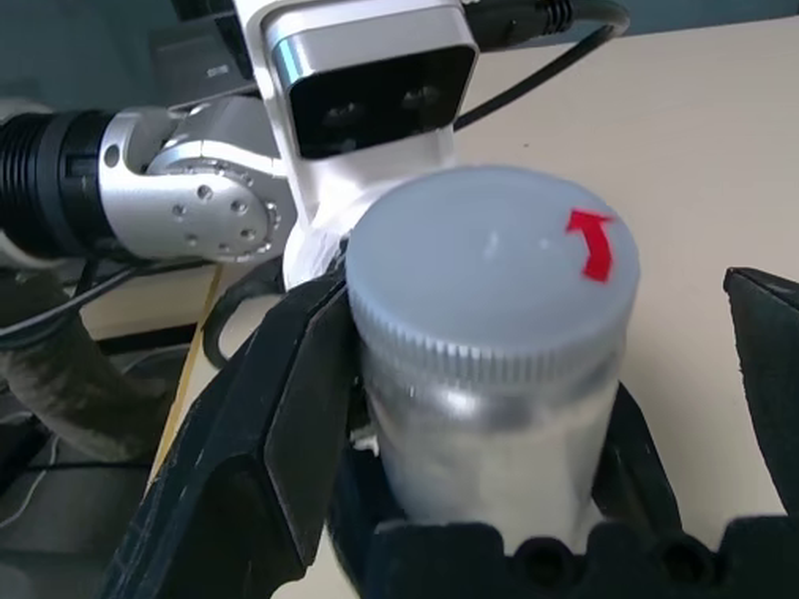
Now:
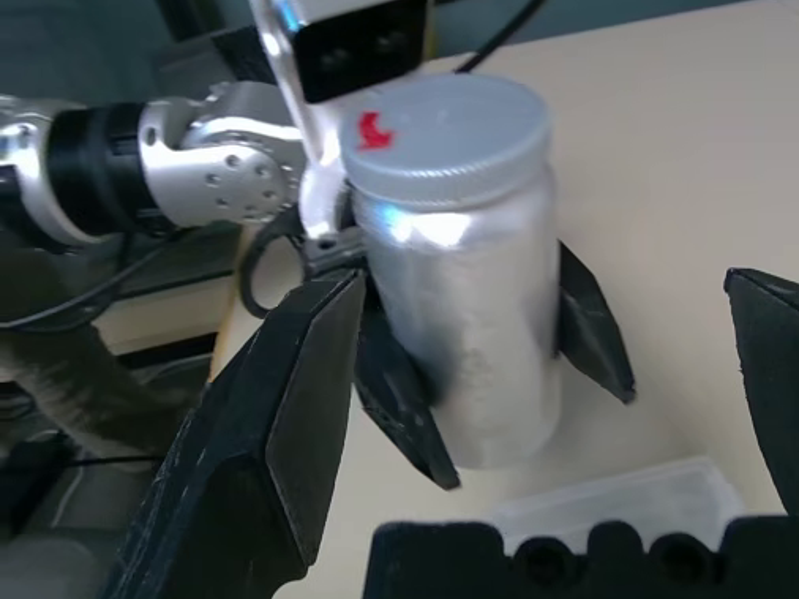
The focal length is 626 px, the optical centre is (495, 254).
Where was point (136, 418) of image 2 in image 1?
[113, 407]
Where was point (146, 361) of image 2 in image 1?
[129, 347]
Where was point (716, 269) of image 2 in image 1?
hidden
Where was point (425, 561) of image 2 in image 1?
on the gripper
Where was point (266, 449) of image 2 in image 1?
on the gripper
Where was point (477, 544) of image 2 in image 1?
on the gripper
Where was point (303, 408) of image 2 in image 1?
on the gripper
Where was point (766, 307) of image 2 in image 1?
on the gripper
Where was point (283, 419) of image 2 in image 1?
on the gripper
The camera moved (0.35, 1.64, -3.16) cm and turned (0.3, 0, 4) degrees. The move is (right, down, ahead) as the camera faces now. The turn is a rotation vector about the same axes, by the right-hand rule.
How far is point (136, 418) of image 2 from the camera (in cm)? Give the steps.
In image 1: (113, 407)
Lens distortion: small
Without the rotation = (113, 407) rotated by (-0.3, 0, -4) degrees = (124, 437)
Shift in y = 437 - 418 = 19 px
Pixels from centre = 437 - 254 = 183 px
Depth = (focal length * move down - pixels from centre * move ahead) / shift = (626 * 1.64 - 183 * (-3.16)) / 19 = (1026.64 - (-578.28)) / 19 = 1604.92 / 19 = 84.5 cm
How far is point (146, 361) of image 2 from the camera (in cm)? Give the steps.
In image 1: (129, 347)
Lens distortion: small
Without the rotation = (129, 347) rotated by (-0.3, 0, -4) degrees = (136, 376)
Shift in y = 376 - 361 = 15 px
Pixels from centre = 376 - 254 = 122 px
Depth = (focal length * move down - pixels from centre * move ahead) / shift = (626 * 1.64 - 122 * (-3.16)) / 15 = (1026.64 - (-385.52)) / 15 = 1412.16 / 15 = 94.1 cm
